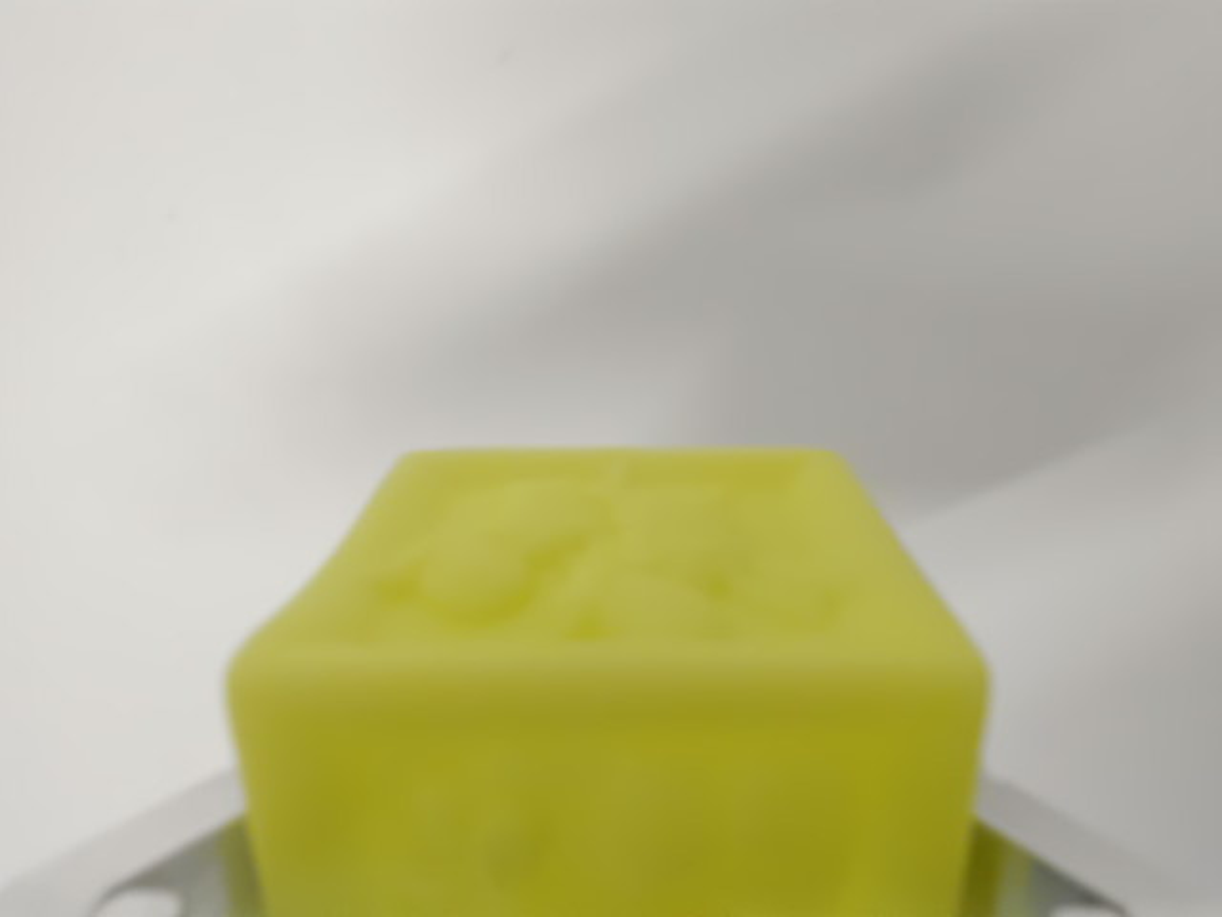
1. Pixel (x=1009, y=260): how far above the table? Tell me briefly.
Its height is 0 mm.
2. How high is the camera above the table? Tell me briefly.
The camera is at 192 mm.
